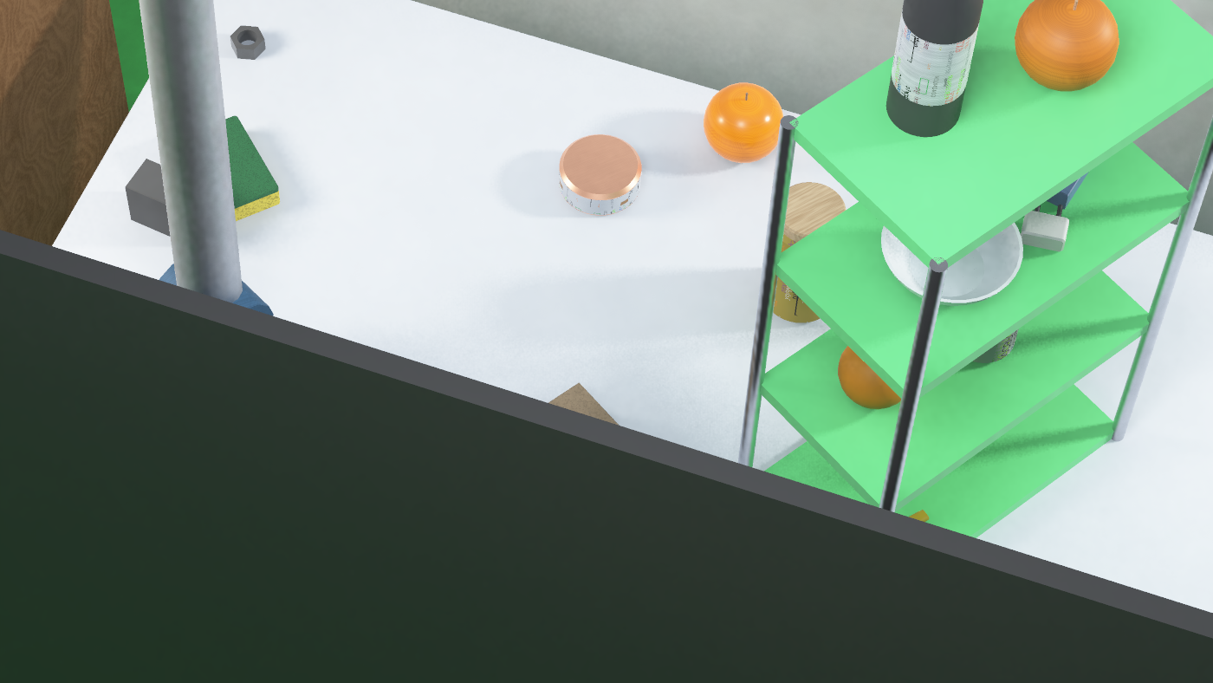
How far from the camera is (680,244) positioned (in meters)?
2.947

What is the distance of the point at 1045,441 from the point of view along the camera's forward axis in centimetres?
280.9

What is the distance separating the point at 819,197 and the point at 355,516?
0.684 metres

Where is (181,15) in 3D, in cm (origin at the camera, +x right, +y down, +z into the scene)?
(-34.9, -26.8, 235.8)

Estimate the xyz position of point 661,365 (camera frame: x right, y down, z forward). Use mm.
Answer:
(55, 24, 2864)

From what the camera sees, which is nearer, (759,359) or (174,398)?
(174,398)

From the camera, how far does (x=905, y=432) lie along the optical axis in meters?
2.418

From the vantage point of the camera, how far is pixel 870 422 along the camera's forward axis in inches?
102.05

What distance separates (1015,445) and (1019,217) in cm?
57.5

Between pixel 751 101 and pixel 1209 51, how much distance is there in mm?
692

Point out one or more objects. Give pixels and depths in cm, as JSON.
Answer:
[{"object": "charger", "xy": [1045, 230], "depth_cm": 246.1}, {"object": "can", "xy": [600, 174], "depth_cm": 295.1}]

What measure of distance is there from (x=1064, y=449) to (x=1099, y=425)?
4.7 cm

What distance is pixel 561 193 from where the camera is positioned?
297.3 centimetres

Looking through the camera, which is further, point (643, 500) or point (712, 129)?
point (712, 129)

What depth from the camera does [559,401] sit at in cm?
278.5

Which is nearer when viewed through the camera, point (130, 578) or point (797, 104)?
point (130, 578)

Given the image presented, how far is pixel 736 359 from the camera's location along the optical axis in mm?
2870

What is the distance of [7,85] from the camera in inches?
122.92
